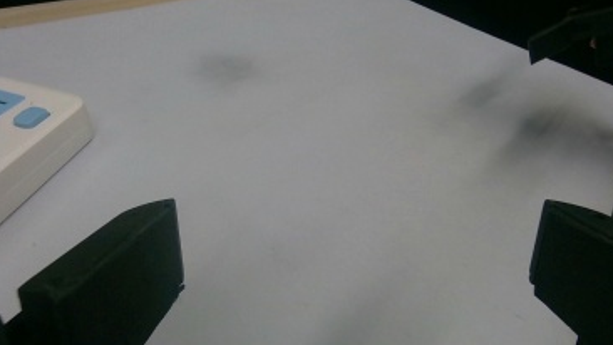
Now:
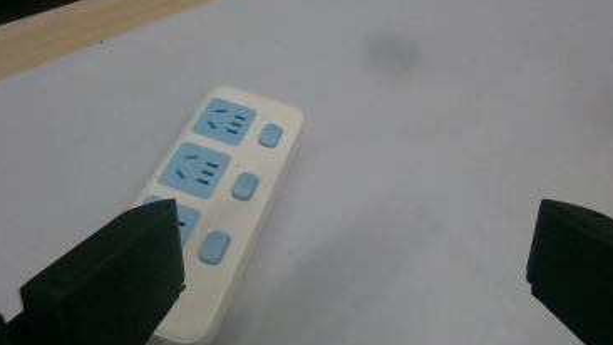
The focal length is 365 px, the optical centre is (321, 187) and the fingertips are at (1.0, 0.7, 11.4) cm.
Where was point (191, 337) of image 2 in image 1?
out of view
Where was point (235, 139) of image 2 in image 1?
out of view
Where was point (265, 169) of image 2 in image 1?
[6, 147]
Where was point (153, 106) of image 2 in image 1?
out of view
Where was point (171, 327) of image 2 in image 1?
out of view
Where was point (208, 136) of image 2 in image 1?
out of view
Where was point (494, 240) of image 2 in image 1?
[299, 224]
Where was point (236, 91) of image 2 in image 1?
[8, 81]
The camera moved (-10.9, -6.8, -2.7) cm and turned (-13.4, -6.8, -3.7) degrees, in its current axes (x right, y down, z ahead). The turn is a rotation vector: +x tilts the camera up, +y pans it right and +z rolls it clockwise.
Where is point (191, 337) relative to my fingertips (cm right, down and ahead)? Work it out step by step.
Match in image 1: out of view, so can't triangulate
Depth by eye ≈ 18.0 cm
Right of the camera = (x - centre x) * depth / focal length = (191 - 321) * 18.0 / 365 = -6.4 cm
Down from the camera = (y - centre y) * depth / focal length = (337 - 187) * 18.0 / 365 = 7.4 cm
Offset = (right, down, depth) - fingertips = (-6.4, 7.4, 18.0) - (1.0, 0.7, 11.4) = (-7.4, 6.7, 6.6) cm
Between the fingers? no
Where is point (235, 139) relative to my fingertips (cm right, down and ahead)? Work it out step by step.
Match in image 1: out of view, so can't triangulate
Depth by eye ≈ 23.9 cm
Right of the camera = (x - centre x) * depth / focal length = (235 - 321) * 23.9 / 365 = -5.6 cm
Down from the camera = (y - centre y) * depth / focal length = (139 - 187) * 23.9 / 365 = -3.1 cm
Offset = (right, down, depth) - fingertips = (-5.6, -3.1, 23.9) - (1.0, 0.7, 11.4) = (-6.6, -3.8, 12.5) cm
Between the fingers? no
